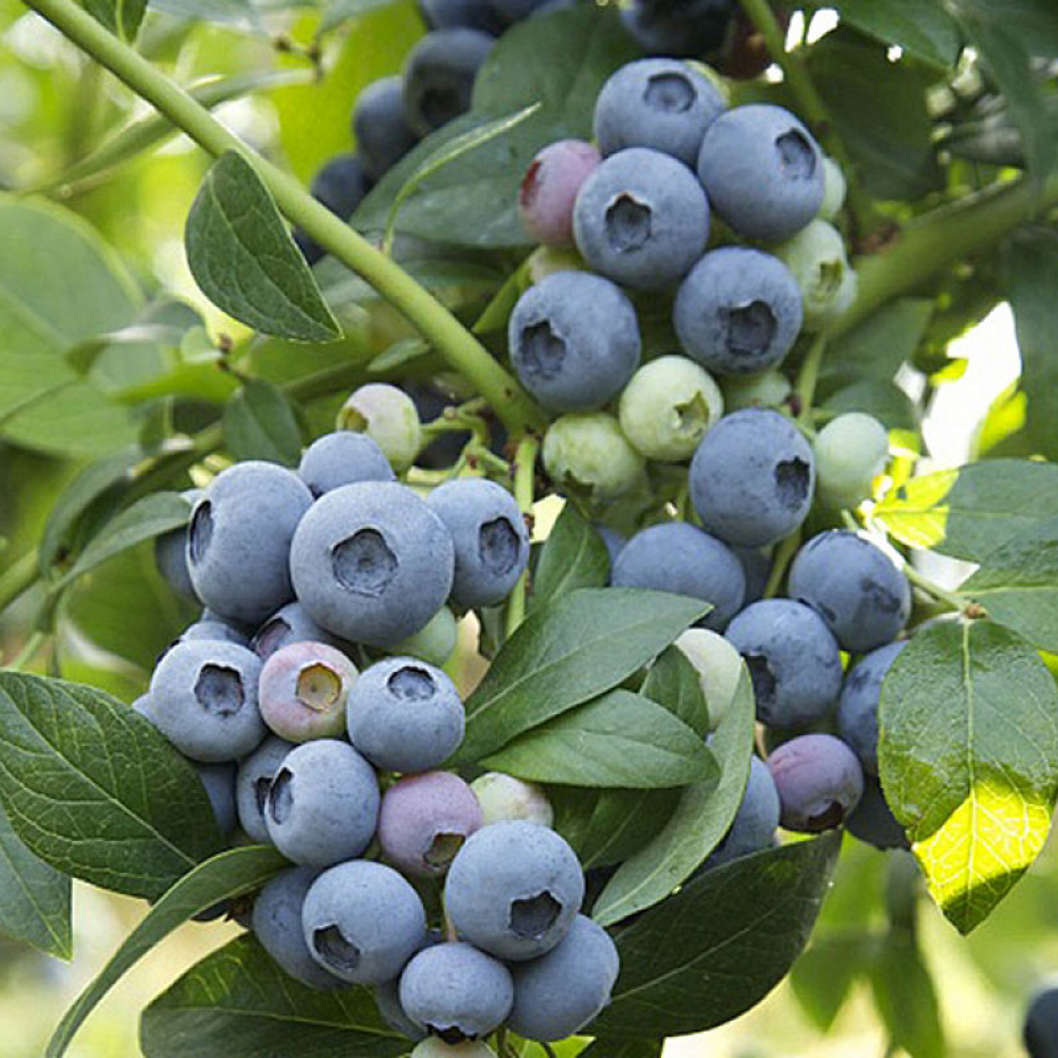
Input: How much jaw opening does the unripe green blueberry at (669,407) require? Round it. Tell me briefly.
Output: Maybe 1 centimetre.
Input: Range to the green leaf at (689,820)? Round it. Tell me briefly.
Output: The green leaf at (689,820) sits about 27 centimetres away.
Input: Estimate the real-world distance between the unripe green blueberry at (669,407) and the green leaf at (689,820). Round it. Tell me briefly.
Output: I'd say 5 centimetres.
